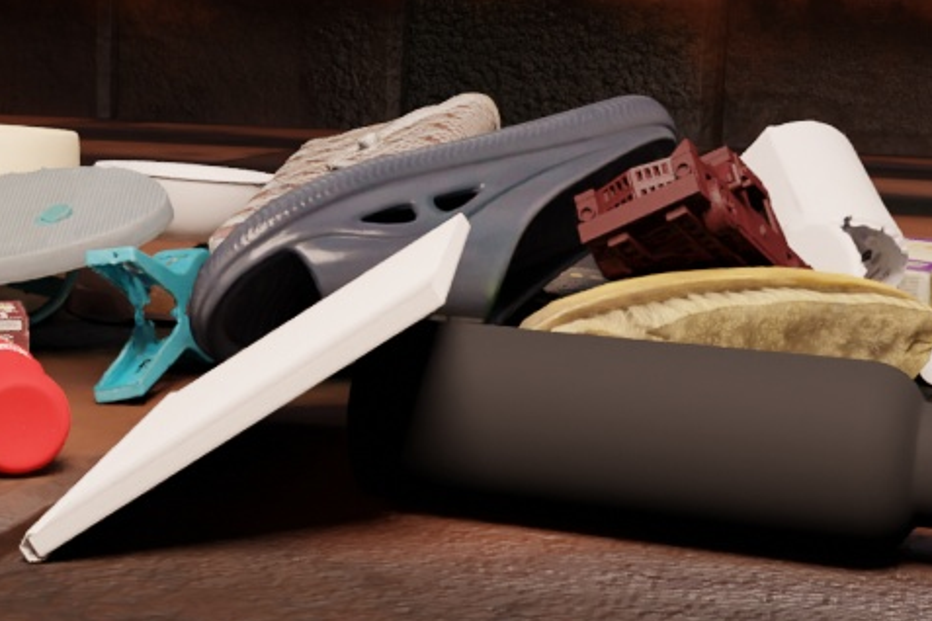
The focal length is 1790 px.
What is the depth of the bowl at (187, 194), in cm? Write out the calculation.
Edges: (96, 167), (271, 180)
Real size parallel to the image plane ≈ 10.2 cm
Size in pixels = sqrt((271 - 96)^2 + (180 - 167)^2) = 175 px
Depth = focal length * real size / size in pixels = 1790 * 10.2 / 175 = 104.3 cm
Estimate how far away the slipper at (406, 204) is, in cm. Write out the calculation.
Edges: (199, 272), (671, 152)
Real size parallel to the image plane ≈ 22.5 cm
Size in pixels = sqrt((671 - 199)^2 + (272 - 152)^2) = 487 px
Depth = focal length * real size / size in pixels = 1790 * 22.5 / 487 = 82.7 cm
